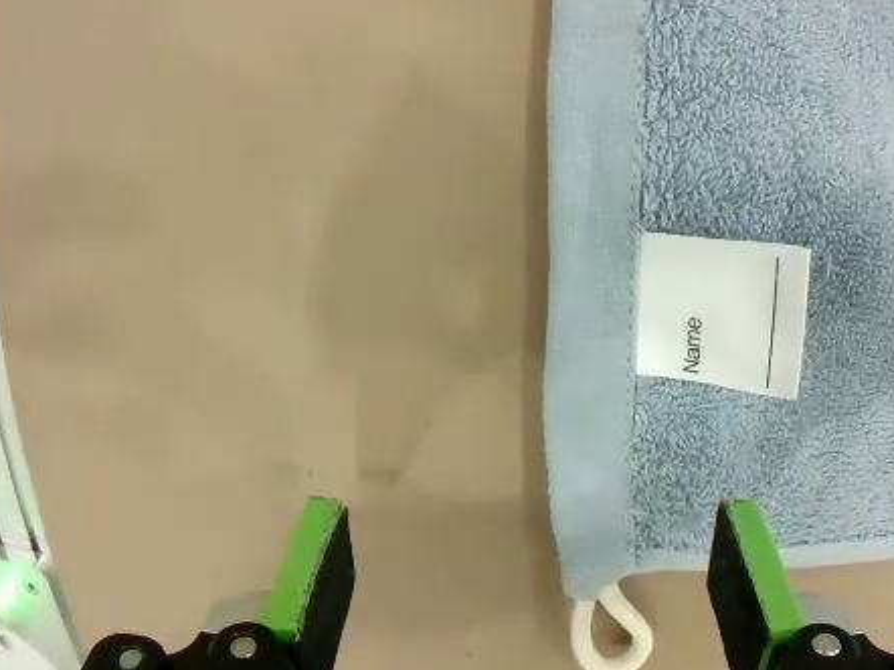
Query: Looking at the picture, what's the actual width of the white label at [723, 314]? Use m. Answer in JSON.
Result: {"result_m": 0.035}
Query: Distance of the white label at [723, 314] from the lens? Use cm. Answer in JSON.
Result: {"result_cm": 14.5}
